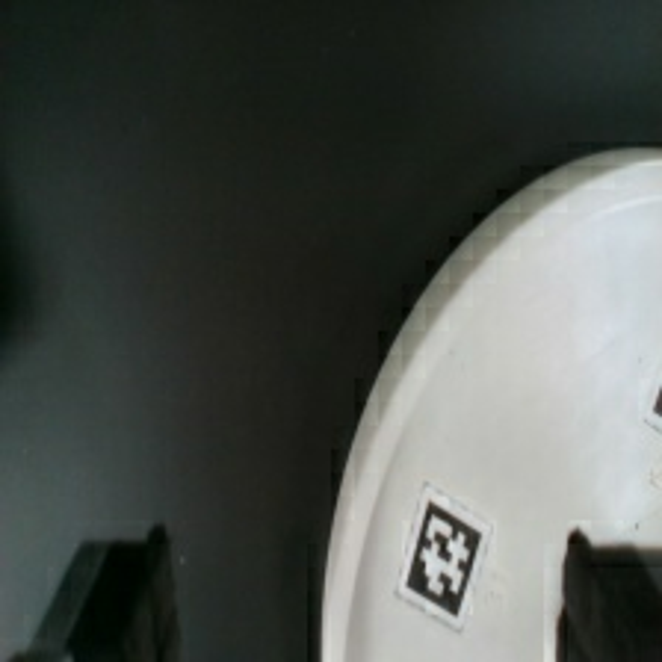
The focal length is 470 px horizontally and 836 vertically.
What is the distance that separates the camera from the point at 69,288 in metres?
0.148

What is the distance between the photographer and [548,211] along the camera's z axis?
0.435 feet

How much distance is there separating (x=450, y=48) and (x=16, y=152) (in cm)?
13.2

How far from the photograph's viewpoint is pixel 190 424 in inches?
6.16

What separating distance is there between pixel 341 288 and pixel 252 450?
44 mm

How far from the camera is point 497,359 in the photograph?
15.1 centimetres

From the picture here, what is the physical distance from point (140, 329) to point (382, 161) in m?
0.083

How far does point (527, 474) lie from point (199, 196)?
0.391ft

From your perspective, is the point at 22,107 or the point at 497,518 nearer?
the point at 22,107

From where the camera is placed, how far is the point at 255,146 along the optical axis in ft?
0.470

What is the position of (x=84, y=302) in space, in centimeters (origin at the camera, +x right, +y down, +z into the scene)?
(-8.0, -0.4, 14.9)

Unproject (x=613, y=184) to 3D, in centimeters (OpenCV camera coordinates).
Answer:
(7.8, -2.2, 13.2)

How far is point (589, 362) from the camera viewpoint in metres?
0.153

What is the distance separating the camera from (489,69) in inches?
5.57

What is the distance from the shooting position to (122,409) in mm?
155

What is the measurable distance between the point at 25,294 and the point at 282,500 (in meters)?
0.090

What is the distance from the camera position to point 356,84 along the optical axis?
141 millimetres

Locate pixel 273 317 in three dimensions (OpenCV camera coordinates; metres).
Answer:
(-0.020, -0.001, 0.152)

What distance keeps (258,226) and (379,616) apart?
86mm
